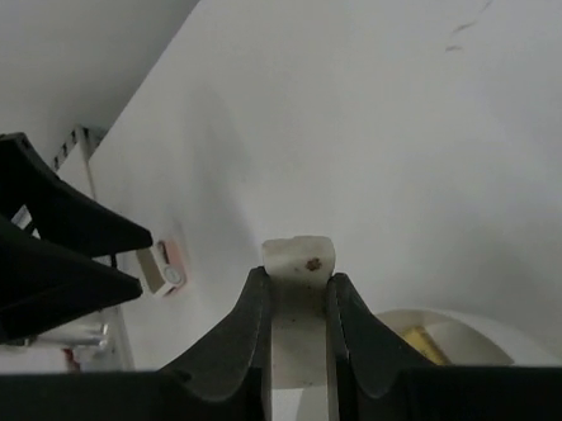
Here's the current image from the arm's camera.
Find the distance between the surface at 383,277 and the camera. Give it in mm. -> Roughly 366mm.
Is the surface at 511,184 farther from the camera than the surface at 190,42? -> No.
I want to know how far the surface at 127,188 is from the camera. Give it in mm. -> Roughly 662mm.
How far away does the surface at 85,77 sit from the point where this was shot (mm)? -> Roughly 777mm.
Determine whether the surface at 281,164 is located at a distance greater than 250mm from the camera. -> Yes.
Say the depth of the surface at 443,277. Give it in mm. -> Roughly 334mm.
